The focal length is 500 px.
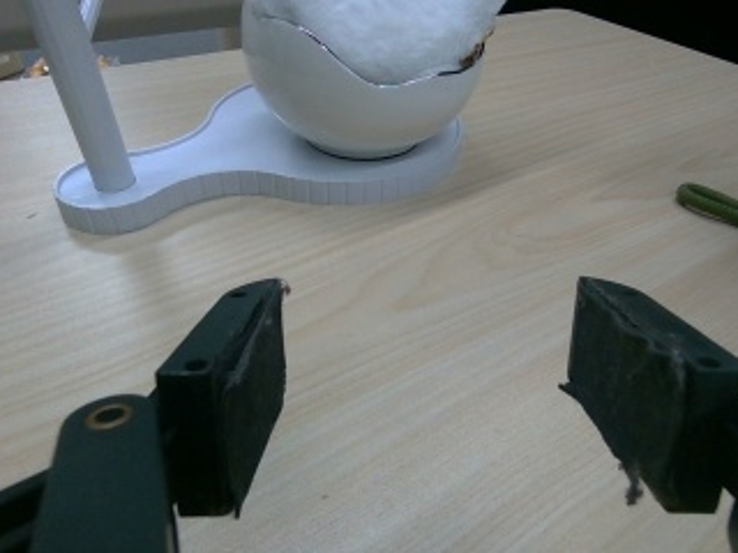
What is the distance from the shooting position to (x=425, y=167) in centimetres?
29.7

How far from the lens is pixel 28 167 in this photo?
11.96 inches

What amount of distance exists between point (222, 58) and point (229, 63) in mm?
15

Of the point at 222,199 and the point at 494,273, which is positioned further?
the point at 222,199

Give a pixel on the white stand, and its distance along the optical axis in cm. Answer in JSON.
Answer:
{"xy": [236, 162], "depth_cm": 28.8}

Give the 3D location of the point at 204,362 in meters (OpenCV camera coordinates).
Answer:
(-0.024, 0.012, 0.073)

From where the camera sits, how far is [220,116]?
33.2 cm

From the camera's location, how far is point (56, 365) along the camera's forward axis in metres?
0.20

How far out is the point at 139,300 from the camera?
22.4 centimetres

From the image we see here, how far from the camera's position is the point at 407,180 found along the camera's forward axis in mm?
291

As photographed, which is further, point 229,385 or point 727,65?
point 727,65

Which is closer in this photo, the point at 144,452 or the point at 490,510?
the point at 144,452

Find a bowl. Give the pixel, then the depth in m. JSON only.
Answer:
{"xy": [363, 104], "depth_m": 0.246}

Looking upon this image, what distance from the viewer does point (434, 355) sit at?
20.6cm

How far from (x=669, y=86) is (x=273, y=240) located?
1.361 ft

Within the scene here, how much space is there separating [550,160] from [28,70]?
7.397 feet

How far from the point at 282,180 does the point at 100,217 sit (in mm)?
93

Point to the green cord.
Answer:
(734, 208)

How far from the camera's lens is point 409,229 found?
272 millimetres

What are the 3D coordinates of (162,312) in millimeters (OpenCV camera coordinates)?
(-89, 15, 219)
